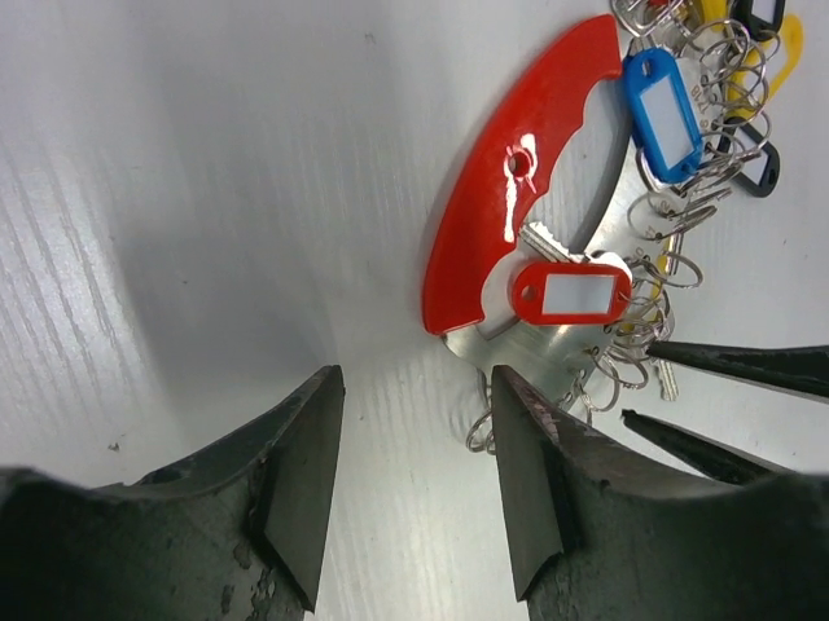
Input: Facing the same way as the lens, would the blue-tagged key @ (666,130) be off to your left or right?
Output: right
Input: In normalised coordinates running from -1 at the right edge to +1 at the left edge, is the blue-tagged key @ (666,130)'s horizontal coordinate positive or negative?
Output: negative
